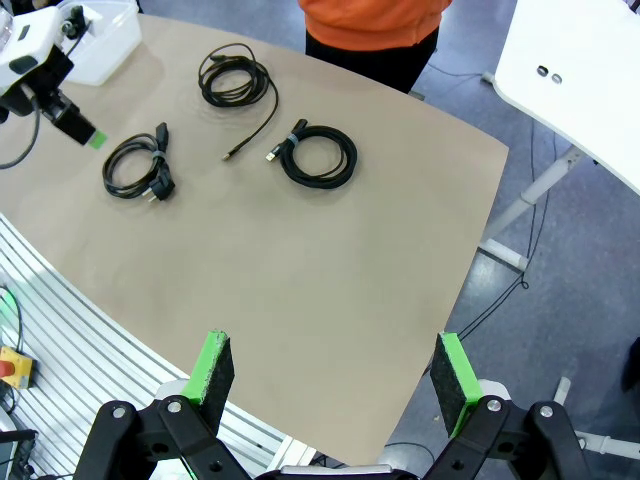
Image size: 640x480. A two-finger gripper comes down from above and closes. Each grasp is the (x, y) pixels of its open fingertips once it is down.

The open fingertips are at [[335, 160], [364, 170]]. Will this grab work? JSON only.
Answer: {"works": true}

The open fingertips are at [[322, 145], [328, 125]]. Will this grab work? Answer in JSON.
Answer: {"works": true}

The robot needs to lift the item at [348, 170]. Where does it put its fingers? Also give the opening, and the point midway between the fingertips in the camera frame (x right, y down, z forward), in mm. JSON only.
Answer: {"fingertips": [[310, 168], [321, 203]], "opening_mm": 64, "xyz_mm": [-9, -99, 562]}

